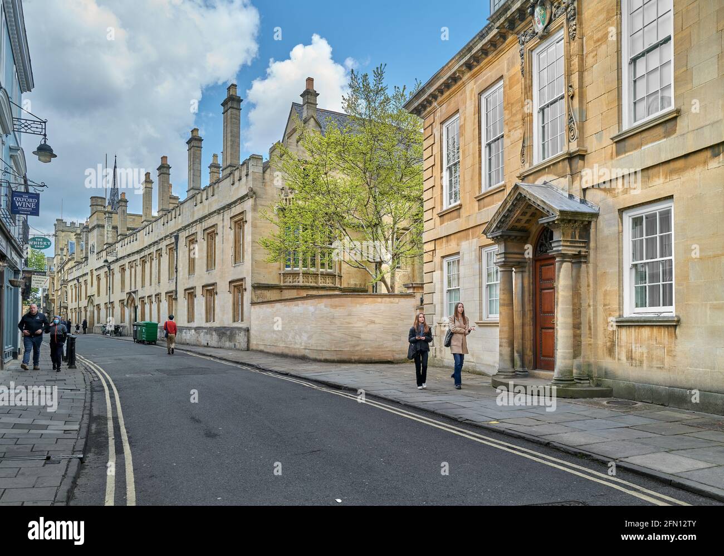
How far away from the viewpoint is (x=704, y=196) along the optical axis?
9109 millimetres

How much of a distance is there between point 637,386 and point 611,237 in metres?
2.85

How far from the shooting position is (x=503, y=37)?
1457 cm

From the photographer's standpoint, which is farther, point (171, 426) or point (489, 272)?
point (489, 272)

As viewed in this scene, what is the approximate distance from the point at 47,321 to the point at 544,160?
51.1 feet

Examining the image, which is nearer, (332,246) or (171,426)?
(171,426)

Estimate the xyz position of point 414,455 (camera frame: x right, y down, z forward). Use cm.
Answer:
(61, 206, 657)

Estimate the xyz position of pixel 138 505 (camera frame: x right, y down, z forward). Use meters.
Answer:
(-1.93, 1.96, 4.87)

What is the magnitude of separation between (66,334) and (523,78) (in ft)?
50.9

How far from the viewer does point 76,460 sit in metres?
6.38

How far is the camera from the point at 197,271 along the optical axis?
36.7 m

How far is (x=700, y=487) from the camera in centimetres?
524

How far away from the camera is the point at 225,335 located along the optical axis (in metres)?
31.0

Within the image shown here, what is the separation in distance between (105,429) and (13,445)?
1.52 metres

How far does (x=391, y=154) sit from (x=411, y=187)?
1.63 meters

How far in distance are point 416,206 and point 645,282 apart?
1525cm

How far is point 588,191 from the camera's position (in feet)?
38.2

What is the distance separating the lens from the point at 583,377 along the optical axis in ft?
36.7

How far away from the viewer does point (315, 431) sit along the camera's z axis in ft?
26.0

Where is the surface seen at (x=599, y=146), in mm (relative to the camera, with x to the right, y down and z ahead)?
(4750, -2629, 11305)

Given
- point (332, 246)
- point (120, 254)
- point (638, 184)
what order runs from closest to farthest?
point (638, 184) < point (332, 246) < point (120, 254)
